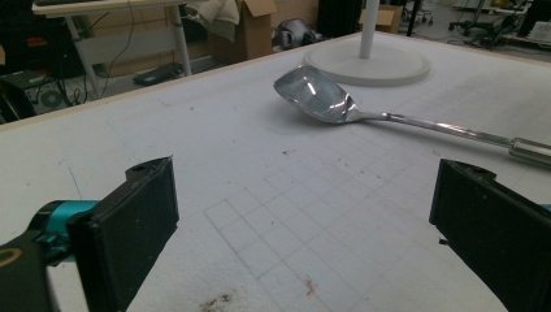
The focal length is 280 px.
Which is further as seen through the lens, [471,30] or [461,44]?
[471,30]

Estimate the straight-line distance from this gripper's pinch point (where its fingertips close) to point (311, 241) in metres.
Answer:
0.095

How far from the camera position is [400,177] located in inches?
9.64

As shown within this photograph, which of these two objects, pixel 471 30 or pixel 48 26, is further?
pixel 471 30

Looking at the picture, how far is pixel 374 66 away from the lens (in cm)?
44.1

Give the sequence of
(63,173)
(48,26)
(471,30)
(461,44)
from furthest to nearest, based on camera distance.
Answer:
1. (471,30)
2. (461,44)
3. (48,26)
4. (63,173)

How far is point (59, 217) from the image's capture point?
68mm

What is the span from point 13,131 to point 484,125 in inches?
21.06

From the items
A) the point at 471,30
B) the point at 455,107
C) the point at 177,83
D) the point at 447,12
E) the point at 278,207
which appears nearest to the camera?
the point at 278,207

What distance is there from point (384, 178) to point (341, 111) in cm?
10.2

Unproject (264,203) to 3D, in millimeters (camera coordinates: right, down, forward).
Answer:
(-9, 37, 223)

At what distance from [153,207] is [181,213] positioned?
0.482 feet

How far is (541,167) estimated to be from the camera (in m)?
0.252

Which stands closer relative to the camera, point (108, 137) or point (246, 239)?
point (246, 239)

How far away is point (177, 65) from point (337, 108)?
2.169m

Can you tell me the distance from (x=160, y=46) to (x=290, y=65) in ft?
5.274

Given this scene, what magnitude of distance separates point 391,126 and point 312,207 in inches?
6.17

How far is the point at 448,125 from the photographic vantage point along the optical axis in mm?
287

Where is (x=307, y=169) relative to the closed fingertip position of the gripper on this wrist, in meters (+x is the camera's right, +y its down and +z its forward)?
(0.019, 0.005, 0.143)

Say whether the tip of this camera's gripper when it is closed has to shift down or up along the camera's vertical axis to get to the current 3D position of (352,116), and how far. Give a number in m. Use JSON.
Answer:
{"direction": "up", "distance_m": 0.052}

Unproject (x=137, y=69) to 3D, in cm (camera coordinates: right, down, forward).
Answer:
(-110.0, -68.7, 222.8)

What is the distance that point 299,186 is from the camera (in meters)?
0.238

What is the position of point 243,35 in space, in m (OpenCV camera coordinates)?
(-0.243, -0.914, 2.138)

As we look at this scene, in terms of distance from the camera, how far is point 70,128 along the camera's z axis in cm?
32.6

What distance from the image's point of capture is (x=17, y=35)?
190.3cm

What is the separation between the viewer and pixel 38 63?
6.614ft

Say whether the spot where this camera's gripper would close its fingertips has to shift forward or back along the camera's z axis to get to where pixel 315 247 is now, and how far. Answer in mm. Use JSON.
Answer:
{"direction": "forward", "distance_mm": 75}
